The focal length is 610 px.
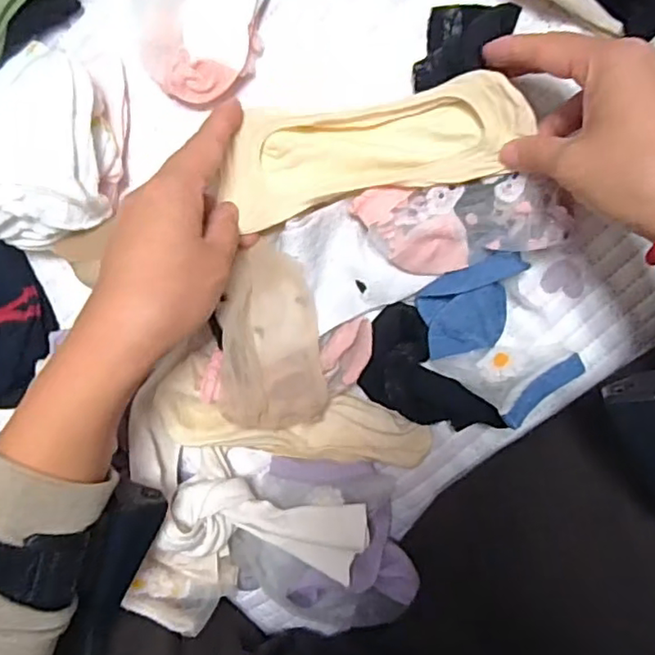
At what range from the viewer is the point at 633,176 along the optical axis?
260 mm

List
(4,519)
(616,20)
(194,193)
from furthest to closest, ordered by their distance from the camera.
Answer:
1. (616,20)
2. (194,193)
3. (4,519)

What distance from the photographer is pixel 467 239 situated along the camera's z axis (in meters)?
0.356

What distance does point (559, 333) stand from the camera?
38.4 centimetres

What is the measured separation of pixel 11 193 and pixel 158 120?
0.108 m

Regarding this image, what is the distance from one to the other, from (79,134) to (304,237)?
140 millimetres

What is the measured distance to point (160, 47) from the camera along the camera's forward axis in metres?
0.373

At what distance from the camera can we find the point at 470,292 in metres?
0.362

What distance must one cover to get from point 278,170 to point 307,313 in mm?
86

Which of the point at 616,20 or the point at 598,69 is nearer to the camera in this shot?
the point at 598,69

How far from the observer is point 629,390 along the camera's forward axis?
0.990 feet

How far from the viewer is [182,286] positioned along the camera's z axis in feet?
0.965

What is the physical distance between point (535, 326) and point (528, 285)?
0.026m

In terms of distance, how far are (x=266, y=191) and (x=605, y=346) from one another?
0.229m

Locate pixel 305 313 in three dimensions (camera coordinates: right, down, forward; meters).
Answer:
(-0.013, -0.009, 0.369)

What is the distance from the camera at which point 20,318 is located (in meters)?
0.388

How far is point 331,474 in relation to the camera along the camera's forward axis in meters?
0.394

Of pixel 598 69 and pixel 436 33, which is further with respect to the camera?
pixel 436 33

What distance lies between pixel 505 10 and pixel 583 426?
25.1 cm

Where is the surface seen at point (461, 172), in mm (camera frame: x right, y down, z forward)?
(75, -87, 346)

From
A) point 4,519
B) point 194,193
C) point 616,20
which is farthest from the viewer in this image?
point 616,20

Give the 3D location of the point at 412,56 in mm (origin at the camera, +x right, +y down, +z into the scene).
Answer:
(51, -163, 369)

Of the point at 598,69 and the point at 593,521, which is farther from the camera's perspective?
the point at 593,521
